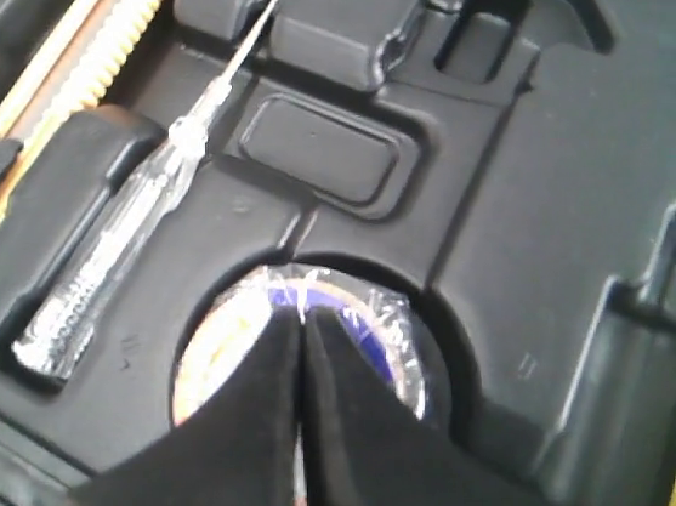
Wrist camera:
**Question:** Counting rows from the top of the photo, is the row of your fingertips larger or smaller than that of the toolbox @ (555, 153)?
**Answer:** larger

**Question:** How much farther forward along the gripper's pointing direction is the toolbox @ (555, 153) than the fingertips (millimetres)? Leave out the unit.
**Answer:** 32

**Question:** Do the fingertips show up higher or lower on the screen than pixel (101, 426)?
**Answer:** higher

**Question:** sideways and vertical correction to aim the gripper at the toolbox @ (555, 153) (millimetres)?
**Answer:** 61 right; 35 up

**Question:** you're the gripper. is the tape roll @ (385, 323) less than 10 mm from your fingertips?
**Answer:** no

